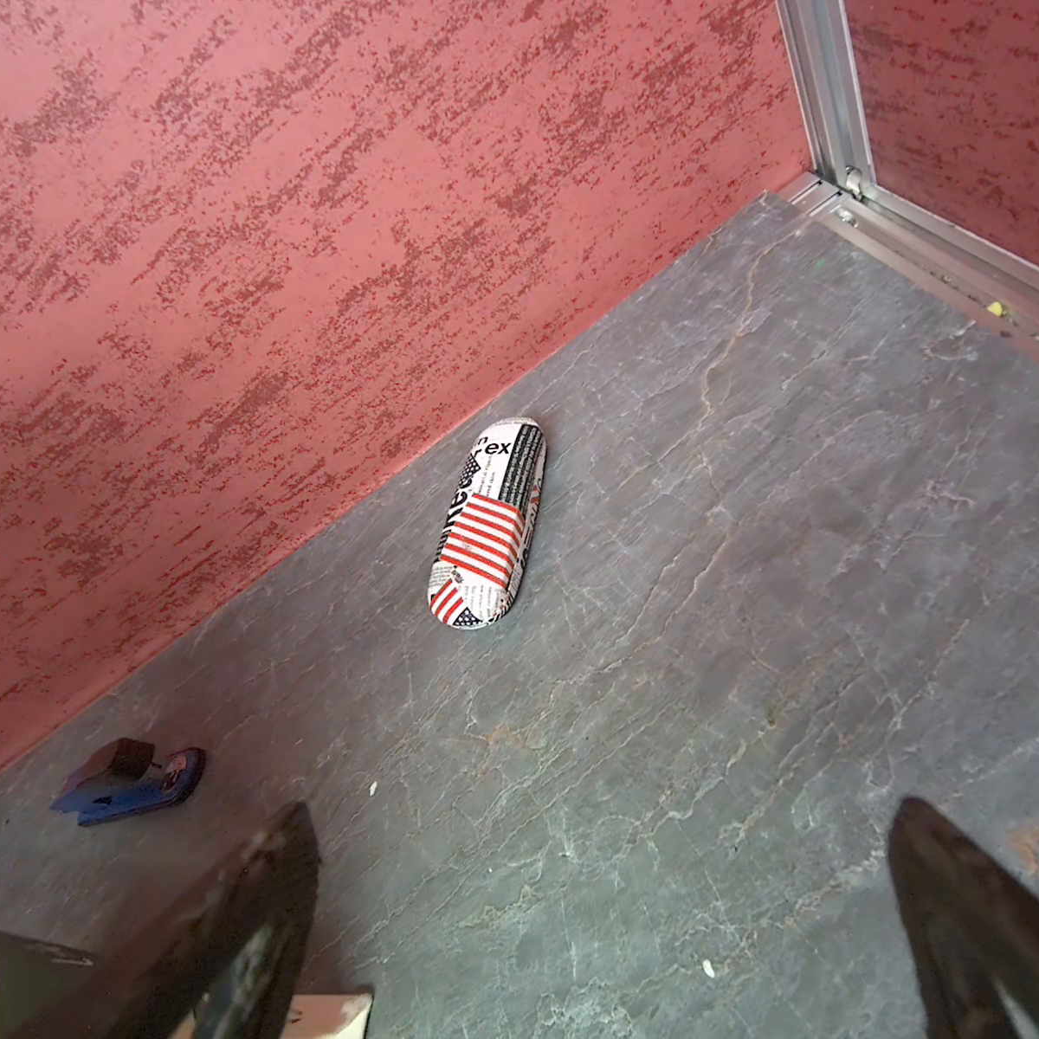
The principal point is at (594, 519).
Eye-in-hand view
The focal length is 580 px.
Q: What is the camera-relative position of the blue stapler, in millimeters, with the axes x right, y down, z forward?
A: [-361, 200, 451]
